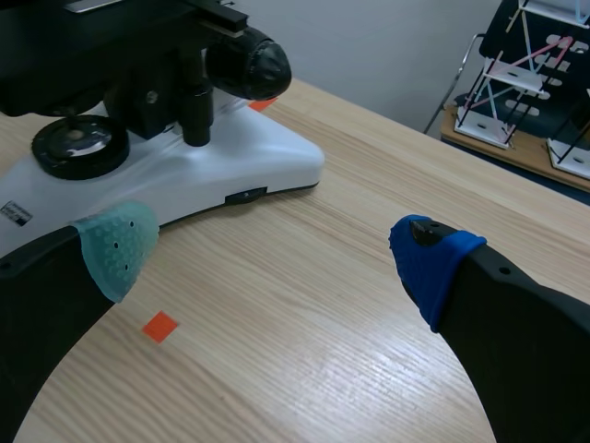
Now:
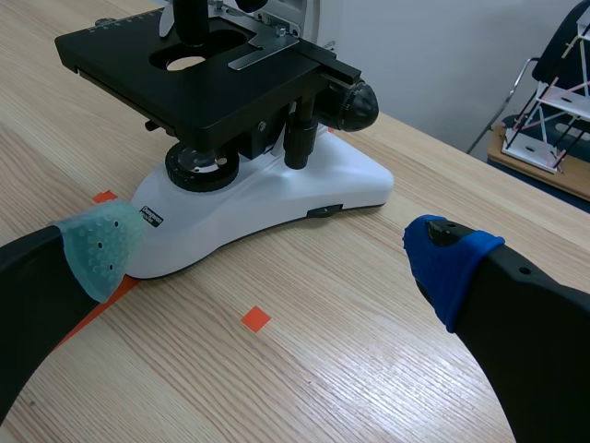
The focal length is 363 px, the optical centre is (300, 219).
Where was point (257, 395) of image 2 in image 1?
[157, 420]
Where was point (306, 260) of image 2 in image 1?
[225, 253]
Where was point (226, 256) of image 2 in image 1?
hidden
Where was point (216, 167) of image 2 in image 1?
[96, 149]
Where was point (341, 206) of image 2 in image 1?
[265, 189]
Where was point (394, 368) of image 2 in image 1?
[324, 371]
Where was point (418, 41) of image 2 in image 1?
[365, 21]
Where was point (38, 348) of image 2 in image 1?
on the gripper
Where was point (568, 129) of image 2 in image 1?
[516, 105]
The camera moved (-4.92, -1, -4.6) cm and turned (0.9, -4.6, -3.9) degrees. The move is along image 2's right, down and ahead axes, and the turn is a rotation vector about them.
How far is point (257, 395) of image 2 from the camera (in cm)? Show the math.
Match in image 1: (157, 420)
Lens distortion: small
With the camera's turn undone = (157, 420) rotated by (-0.9, 4.6, 3.9) degrees = (176, 412)
Parallax in x = 176 - 257 = -81 px
Pixels from centre = 176 - 300 = -124 px
Depth = (focal length * move right - pixels from centre * move ahead) / parallax = (363 * (-4.92) - (-124) * (-4.6)) / (-81) = (-1785.96 - 570.4) / (-81) = -2356.36 / (-81) = 29.1 cm
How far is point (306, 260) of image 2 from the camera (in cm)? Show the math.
Match in image 1: (225, 253)
Lens distortion: small
With the camera's turn undone = (225, 253) rotated by (-0.9, 4.6, 3.9) degrees = (253, 254)
Parallax in x = 253 - 306 = -53 px
Pixels from centre = 253 - 300 = -47 px
Depth = (focal length * move right - pixels from centre * move ahead) / parallax = (363 * (-4.92) - (-47) * (-4.6)) / (-53) = (-1785.96 - 216.2) / (-53) = -2002.16 / (-53) = 37.8 cm
